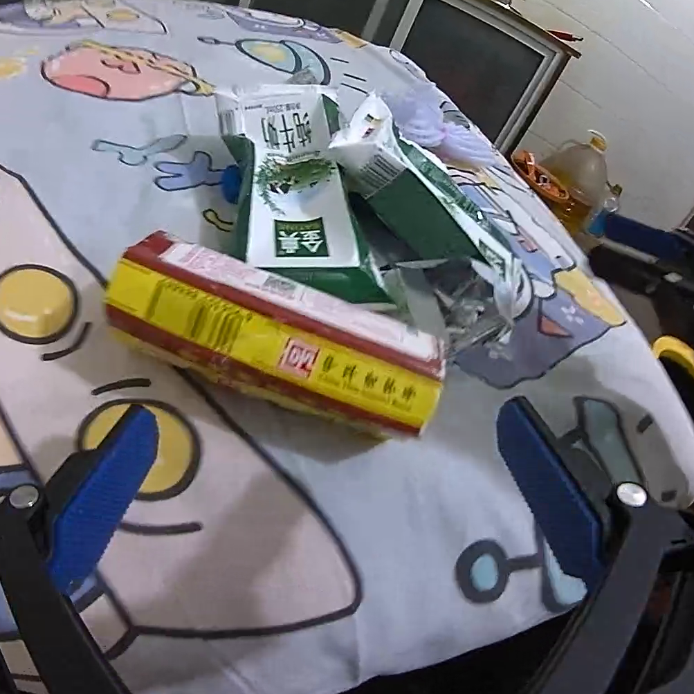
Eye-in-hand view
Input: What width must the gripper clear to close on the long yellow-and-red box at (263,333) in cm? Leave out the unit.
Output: 4.1
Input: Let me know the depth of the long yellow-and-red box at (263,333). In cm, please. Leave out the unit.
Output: 13.5
